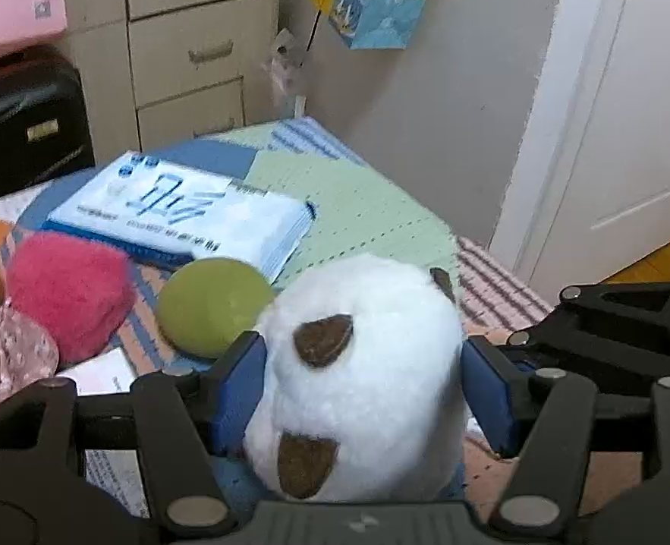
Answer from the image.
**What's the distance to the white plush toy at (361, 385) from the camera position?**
Approximately 12.8 cm.

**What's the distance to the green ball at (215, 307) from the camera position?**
Approximately 20.9 cm.

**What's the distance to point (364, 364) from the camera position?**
Approximately 13.0 cm.

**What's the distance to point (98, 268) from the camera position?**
Approximately 22.2 cm.

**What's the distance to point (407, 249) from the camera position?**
Approximately 29.7 cm.

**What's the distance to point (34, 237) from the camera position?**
Approximately 22.8 cm.

